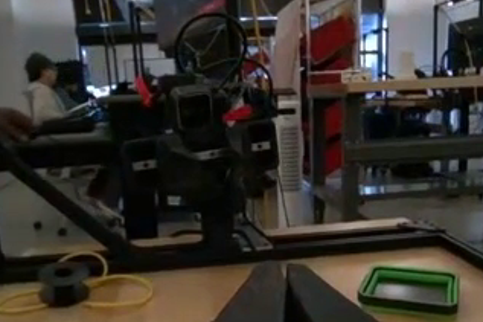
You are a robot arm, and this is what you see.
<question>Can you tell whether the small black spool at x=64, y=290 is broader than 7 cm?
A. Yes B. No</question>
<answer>B.</answer>
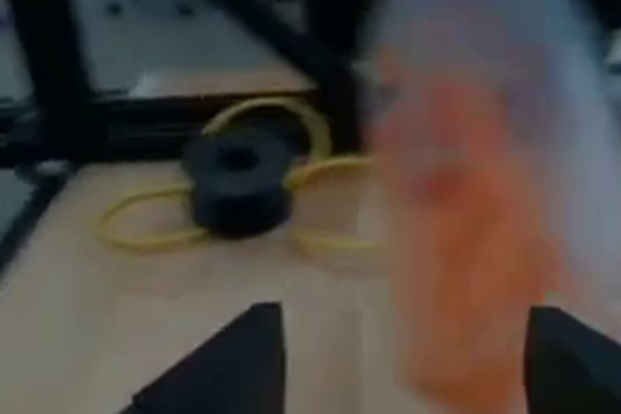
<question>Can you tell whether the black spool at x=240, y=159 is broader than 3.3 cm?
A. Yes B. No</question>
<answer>A.</answer>
